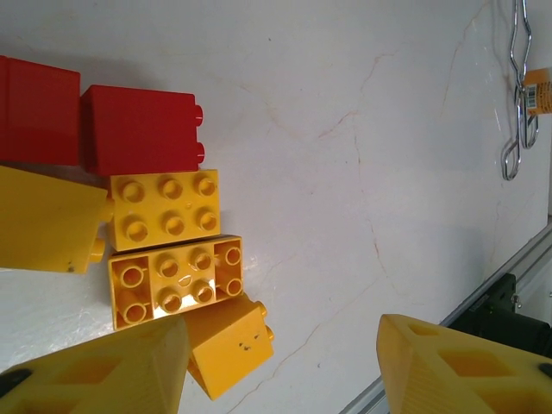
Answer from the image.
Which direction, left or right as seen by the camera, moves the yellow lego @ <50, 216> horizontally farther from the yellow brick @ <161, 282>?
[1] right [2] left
2
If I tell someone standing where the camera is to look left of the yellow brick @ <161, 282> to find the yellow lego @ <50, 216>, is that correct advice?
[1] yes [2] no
1
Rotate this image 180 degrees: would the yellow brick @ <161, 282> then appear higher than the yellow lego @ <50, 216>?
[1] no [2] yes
2
